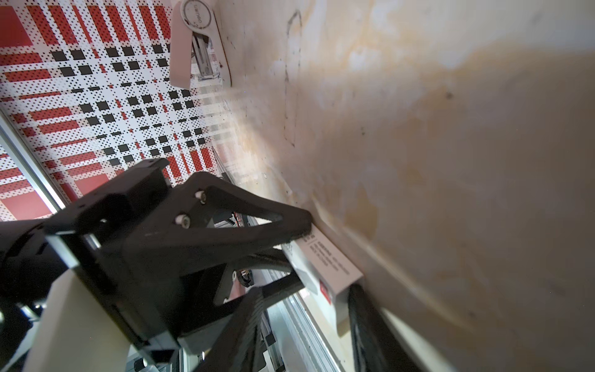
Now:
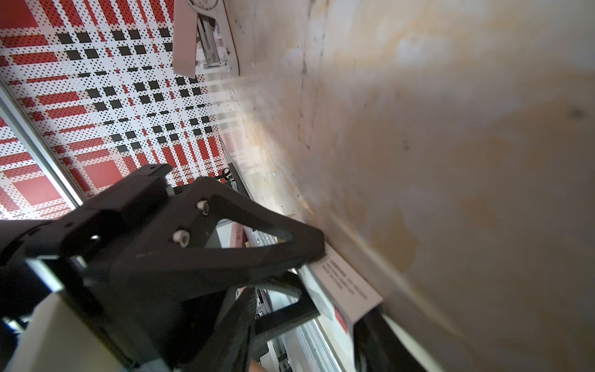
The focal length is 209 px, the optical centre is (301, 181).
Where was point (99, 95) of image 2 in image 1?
[92, 110]
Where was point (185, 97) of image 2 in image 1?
[178, 110]
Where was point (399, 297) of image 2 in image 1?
[371, 264]
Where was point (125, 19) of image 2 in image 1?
[119, 37]
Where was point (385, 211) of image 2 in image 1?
[354, 190]
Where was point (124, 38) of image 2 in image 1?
[117, 55]
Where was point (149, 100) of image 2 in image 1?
[142, 114]
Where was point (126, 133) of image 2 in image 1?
[119, 146]
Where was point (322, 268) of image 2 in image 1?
[310, 248]
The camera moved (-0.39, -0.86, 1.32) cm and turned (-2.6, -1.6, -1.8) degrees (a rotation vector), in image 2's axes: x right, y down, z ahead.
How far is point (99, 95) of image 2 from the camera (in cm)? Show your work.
Match in image 1: (92, 110)
Lens distortion: small
With the camera's turn undone = (92, 110) rotated by (2.6, 1.6, 1.8) degrees = (102, 95)
Parallax in x = 102 − 99 = 3 px, too small to triangulate
Depth ≈ 53.8 cm
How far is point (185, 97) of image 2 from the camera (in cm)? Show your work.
Match in image 1: (178, 110)
Lens distortion: small
With the camera's turn undone = (178, 110) rotated by (2.6, 1.6, 1.8) degrees = (186, 97)
Parallax in x = 186 − 185 = 1 px, too small to triangulate
Depth ≈ 62.4 cm
